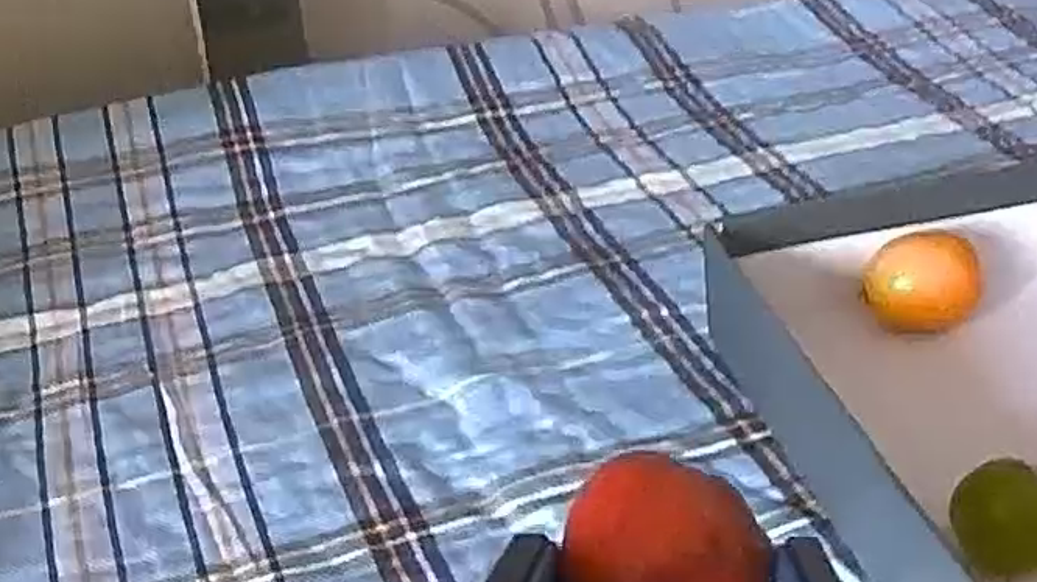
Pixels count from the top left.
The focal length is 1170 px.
**Confirm or deny: the orange seen at <924, 276> is wider than 2 centimetres. Answer yes or no.**
yes

**camera to the plaid bedspread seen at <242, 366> distance pls
(Unit: cm) A rough figure will do.**
35 centimetres

**Which sits further from the lens, the red apple seen at <665, 564> or the orange seen at <924, 276>?**
the orange

